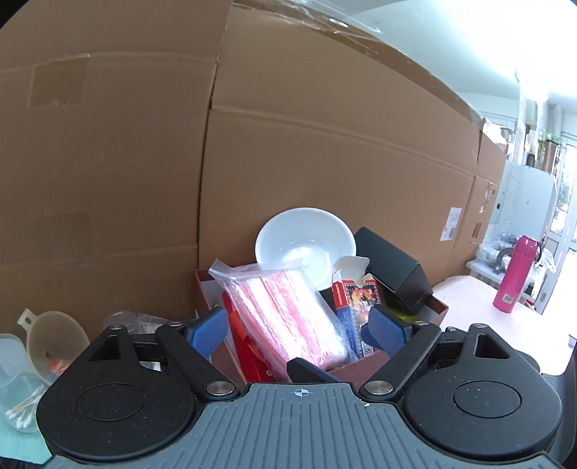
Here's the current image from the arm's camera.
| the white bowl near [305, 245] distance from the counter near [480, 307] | 0.503 meters |
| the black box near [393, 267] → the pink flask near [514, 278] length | 0.476 meters |
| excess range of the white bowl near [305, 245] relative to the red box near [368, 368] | 0.105 meters |
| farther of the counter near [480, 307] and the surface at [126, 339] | the counter near [480, 307] |
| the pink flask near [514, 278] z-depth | 0.503 meters |
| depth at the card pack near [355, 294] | 0.268 meters |
